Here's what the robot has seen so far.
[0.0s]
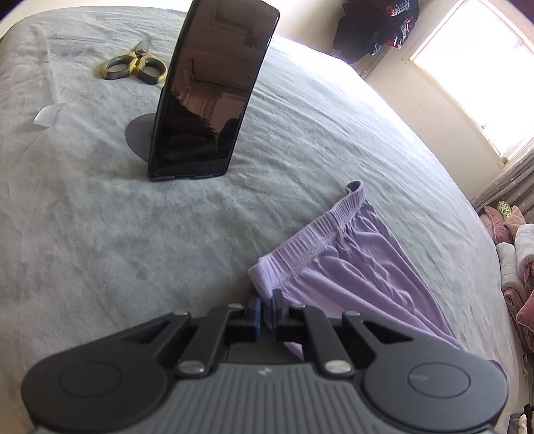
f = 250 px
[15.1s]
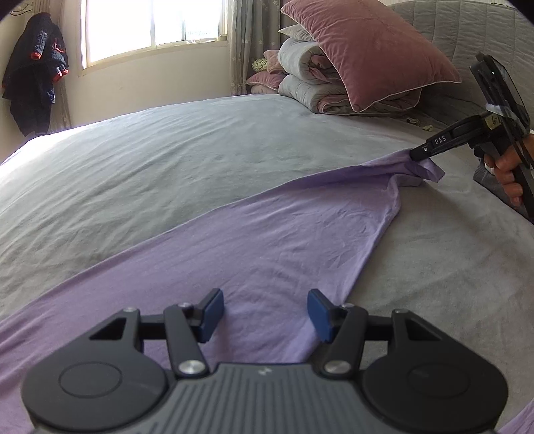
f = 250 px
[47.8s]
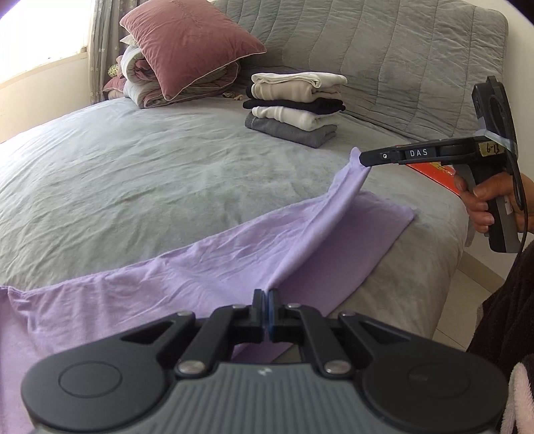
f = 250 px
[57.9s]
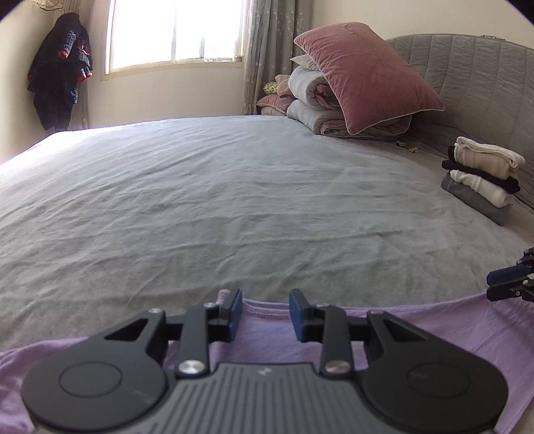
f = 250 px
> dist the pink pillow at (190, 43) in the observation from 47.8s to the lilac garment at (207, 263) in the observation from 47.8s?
About 84.9 centimetres, straight-line.
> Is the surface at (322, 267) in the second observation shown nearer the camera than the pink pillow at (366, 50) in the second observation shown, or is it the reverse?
Should be the surface at (322, 267) in the second observation shown.
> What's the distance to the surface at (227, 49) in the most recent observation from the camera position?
Approximately 205.1 centimetres.
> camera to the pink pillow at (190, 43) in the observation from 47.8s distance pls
Its depth is about 65.8 centimetres.
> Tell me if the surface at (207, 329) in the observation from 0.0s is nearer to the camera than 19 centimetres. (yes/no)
Yes.
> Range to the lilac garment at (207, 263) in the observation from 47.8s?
Estimated at 22.3 centimetres.
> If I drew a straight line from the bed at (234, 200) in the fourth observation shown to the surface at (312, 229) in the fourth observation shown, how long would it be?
Close to 12.2 centimetres.
